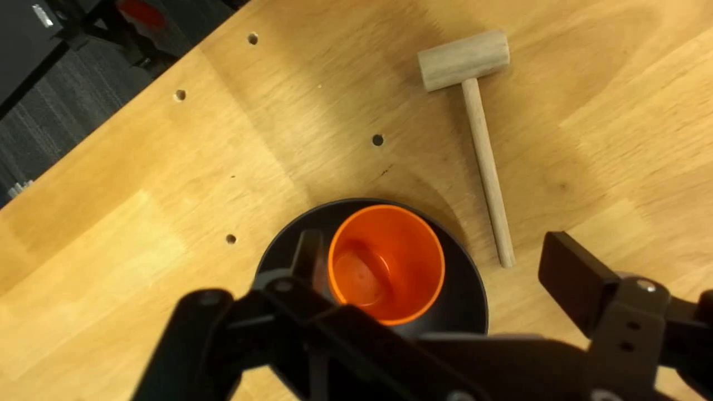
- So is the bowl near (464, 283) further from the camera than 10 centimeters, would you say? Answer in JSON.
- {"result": true}
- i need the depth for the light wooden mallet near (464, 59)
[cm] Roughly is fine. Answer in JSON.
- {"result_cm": 29}
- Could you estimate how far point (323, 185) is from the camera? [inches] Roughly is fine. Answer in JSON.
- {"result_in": 14}
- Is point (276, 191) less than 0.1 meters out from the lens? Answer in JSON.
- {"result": false}
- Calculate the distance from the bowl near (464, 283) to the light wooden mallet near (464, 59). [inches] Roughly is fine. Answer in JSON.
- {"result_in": 6}
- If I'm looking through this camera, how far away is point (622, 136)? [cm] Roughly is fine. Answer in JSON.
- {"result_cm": 31}
